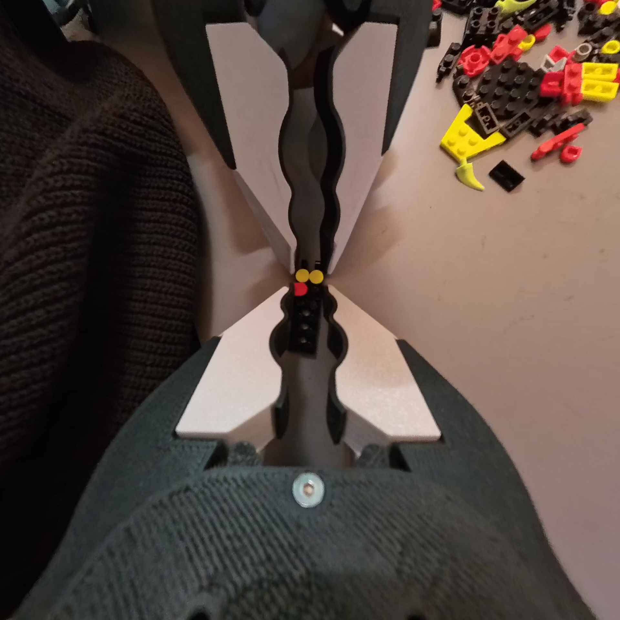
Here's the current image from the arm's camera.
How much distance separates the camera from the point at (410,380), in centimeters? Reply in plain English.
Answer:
Depth: 7.7 centimetres.
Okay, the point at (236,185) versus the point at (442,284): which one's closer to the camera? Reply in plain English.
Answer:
The point at (442,284) is in front.
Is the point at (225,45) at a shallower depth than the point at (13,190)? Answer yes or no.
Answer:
yes
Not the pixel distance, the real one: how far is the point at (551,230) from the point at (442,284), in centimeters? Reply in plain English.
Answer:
6.2 centimetres or so.
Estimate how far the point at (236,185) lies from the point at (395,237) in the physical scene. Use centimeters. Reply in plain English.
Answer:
Straight line: 10.9 centimetres.
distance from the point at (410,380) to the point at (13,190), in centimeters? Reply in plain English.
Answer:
Roughly 17.8 centimetres.
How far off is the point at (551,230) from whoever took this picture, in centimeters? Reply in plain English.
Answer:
Around 14.0 centimetres.
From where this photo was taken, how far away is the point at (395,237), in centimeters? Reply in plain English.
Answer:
Depth: 15.3 centimetres.
